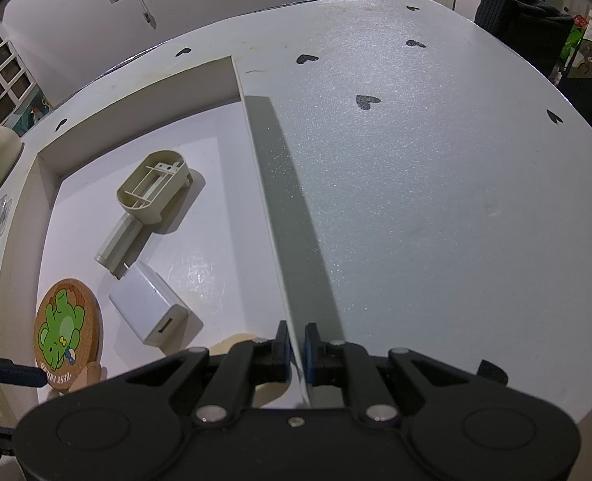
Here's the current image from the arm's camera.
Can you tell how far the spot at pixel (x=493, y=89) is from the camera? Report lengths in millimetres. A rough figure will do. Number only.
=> 251
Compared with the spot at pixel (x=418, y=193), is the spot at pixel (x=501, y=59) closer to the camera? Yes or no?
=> No.
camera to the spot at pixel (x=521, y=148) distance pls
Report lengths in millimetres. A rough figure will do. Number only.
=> 208
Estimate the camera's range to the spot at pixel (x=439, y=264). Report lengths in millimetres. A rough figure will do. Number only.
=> 171
